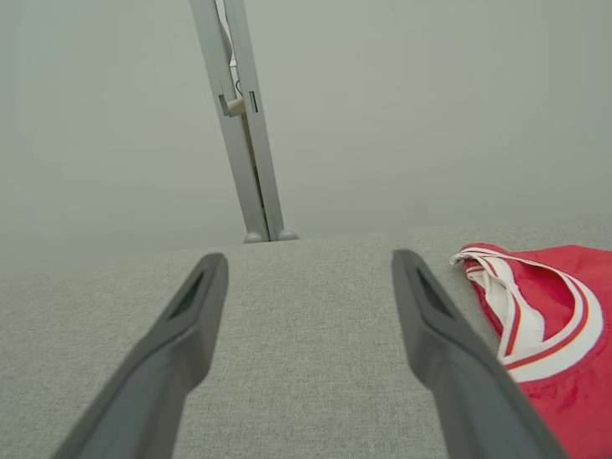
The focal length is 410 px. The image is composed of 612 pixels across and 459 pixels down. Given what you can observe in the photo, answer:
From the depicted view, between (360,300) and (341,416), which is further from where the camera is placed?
(360,300)

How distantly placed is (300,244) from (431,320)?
394mm

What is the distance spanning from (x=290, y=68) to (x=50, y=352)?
0.532 meters

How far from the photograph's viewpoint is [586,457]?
20.2 cm

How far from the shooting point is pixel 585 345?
244 mm

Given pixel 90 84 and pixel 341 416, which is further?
pixel 90 84

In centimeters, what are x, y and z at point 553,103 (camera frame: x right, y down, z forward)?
(39.2, -20.1, 65.6)

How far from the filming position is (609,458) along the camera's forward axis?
0.211 meters

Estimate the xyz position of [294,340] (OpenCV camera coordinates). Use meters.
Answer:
(-0.008, 0.086, 0.319)

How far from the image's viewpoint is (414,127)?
2.280ft

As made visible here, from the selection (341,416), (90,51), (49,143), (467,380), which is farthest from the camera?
(49,143)

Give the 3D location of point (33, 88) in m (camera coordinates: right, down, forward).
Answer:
(-0.496, -0.257, 0.730)

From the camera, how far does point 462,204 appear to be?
29.39 inches

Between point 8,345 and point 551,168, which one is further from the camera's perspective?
point 551,168

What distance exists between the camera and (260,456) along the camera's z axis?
0.779 ft

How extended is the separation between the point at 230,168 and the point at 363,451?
1.987 feet

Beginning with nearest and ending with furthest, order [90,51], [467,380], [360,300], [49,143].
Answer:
[467,380] → [360,300] → [90,51] → [49,143]

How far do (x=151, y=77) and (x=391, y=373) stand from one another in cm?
64.3

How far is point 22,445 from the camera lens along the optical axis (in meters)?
0.263

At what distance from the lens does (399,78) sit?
66.3cm

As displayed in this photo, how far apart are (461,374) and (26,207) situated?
987 millimetres

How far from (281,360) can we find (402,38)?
1.776 feet

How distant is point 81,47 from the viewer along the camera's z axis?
2.261 ft
